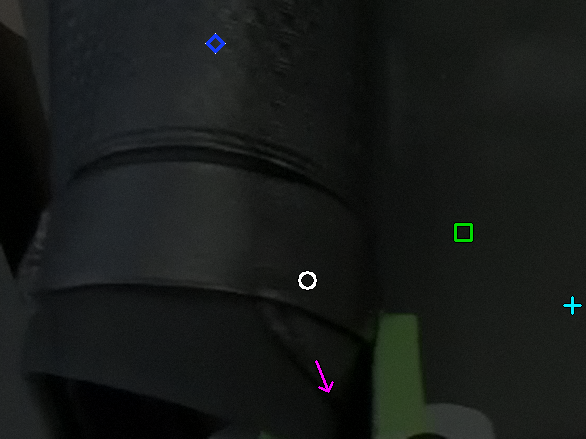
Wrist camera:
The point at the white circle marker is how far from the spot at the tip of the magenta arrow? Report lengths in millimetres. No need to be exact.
18
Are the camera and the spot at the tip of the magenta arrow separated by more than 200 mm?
No.
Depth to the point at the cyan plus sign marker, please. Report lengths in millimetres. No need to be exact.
217
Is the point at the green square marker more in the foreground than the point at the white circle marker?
No.
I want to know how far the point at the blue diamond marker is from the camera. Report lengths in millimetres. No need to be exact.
128
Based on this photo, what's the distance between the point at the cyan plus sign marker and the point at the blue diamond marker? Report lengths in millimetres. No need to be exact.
143
